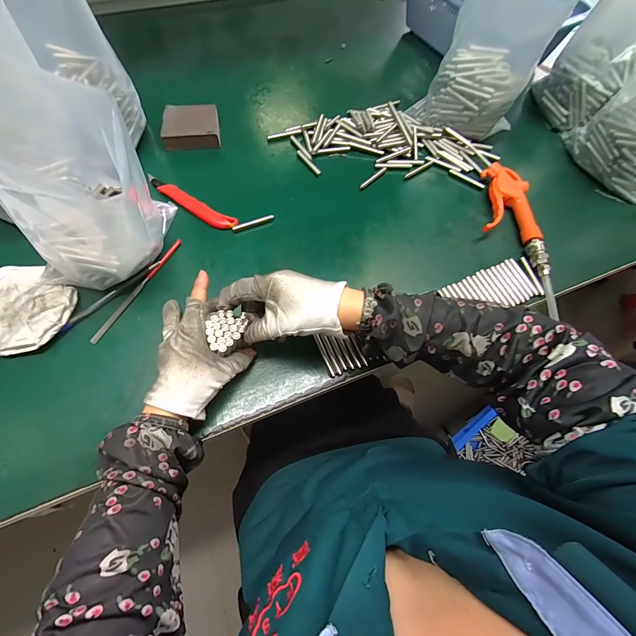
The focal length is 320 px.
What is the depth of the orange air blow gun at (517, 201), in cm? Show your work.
Opposite edges: (509, 168), (540, 276)
Physical size across the view ≈ 15.8 cm
Size in the image = √((540 - 509)² + (276 - 168)²) = 112 px
Depth = focal length · physical size / size in the image = 320 · 15.8 / 112 = 45.1 cm
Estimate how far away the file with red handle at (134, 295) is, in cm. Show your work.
Opposite edges: (181, 240), (91, 344)
Physical size across the view ≈ 16.7 cm
Size in the image = √((181 - 91)² + (344 - 240)²) = 138 px
Depth = focal length · physical size / size in the image = 320 · 16.7 / 138 = 38.7 cm
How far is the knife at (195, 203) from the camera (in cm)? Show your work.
Opposite edges: (148, 176), (237, 224)
Physical size across the view ≈ 14.1 cm
Size in the image = √((237 - 148)² + (224 - 176)²) = 101 px
Depth = focal length · physical size / size in the image = 320 · 14.1 / 101 = 44.7 cm
